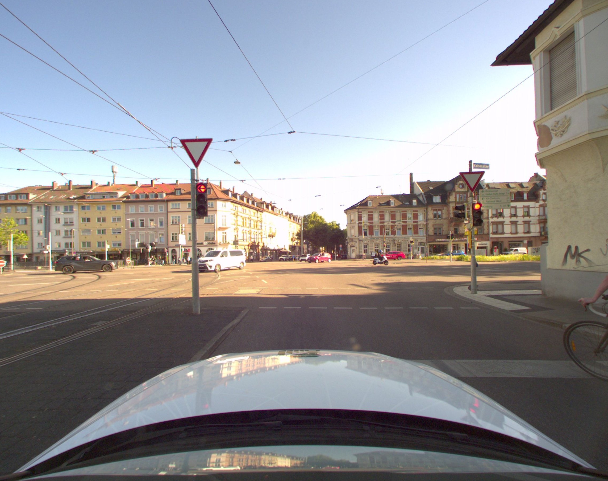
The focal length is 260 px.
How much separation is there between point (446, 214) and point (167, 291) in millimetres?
61506

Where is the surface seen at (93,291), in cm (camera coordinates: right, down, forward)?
(-886, 211, 1049)

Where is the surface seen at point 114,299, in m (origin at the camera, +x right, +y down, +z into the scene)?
(-6.31, 1.94, 8.32)

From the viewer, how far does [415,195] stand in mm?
62883

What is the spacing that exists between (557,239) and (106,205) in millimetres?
72384

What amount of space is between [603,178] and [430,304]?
4.87m

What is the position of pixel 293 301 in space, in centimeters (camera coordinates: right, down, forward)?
(-32, 184, 780)

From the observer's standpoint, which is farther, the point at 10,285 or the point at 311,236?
the point at 311,236

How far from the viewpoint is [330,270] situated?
65.8 feet

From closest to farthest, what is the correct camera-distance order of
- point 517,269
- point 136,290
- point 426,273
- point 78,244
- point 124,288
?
point 136,290 < point 124,288 < point 426,273 < point 517,269 < point 78,244

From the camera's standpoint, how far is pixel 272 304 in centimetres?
741

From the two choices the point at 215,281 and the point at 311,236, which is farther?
the point at 311,236

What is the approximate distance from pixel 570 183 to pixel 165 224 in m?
63.3

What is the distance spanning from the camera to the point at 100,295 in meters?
9.21

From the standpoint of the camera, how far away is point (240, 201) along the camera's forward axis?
63.6 metres

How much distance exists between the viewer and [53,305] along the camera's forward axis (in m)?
7.39

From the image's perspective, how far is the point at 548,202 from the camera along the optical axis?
7.78 m

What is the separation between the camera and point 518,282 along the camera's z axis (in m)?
11.1

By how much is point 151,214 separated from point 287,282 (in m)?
56.5

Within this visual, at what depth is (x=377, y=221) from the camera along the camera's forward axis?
5815cm

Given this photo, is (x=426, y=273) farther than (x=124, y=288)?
Yes

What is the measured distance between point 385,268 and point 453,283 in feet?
33.1

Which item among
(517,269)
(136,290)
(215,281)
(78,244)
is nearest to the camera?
(136,290)
